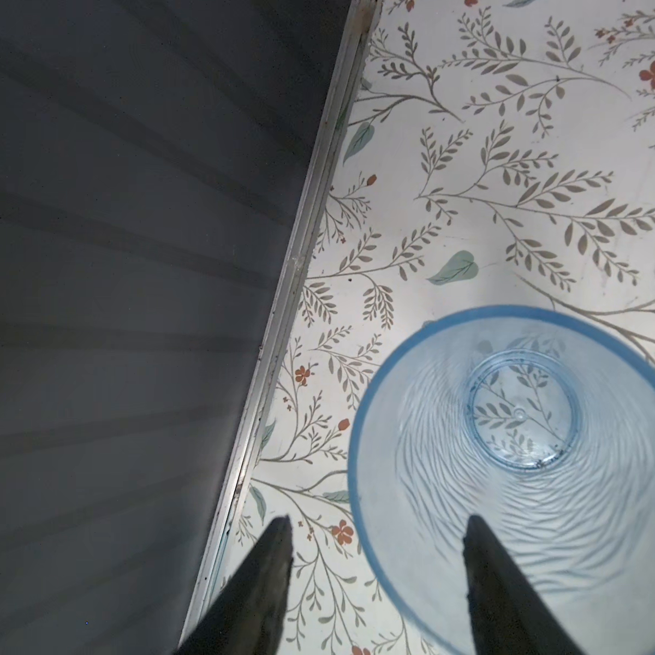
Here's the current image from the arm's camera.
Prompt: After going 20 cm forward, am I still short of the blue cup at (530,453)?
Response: no

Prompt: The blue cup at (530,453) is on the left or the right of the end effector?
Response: right

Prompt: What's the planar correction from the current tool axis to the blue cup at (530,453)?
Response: right by 9.1 cm and down by 6.7 cm

